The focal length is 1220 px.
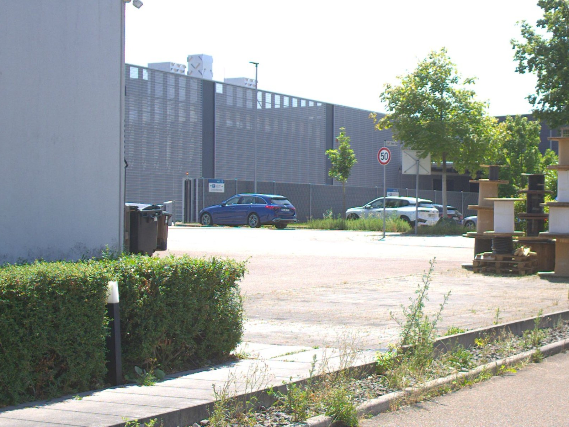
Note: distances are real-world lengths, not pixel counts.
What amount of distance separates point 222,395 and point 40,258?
2.48 meters

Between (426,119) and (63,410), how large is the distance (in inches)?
1492

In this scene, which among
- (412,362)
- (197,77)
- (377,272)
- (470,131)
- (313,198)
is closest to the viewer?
(412,362)

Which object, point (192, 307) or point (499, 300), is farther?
point (499, 300)

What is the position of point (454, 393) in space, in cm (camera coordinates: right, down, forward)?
(137, 143, 980)

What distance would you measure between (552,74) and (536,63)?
1.02 meters

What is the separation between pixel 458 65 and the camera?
4537cm

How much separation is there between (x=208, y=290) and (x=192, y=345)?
434 mm

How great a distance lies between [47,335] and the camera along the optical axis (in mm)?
7875

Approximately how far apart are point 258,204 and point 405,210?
10.1 metres

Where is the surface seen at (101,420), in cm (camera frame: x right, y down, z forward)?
(-110, 123, 731)

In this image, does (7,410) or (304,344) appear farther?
(304,344)

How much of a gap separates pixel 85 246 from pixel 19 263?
2.61ft

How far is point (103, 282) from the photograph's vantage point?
8337mm

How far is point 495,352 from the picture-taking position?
11785 mm

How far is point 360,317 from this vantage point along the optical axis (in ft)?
47.6

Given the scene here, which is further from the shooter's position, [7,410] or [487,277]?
[487,277]

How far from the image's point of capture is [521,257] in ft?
77.3

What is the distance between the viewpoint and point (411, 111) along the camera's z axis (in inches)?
1762

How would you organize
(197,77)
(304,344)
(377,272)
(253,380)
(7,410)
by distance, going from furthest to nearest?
(197,77) > (377,272) > (304,344) > (253,380) > (7,410)

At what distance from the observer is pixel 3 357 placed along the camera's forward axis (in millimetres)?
7523

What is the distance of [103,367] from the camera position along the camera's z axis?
840 cm

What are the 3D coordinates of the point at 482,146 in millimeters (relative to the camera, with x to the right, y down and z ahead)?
(7272, -2428, 44758)
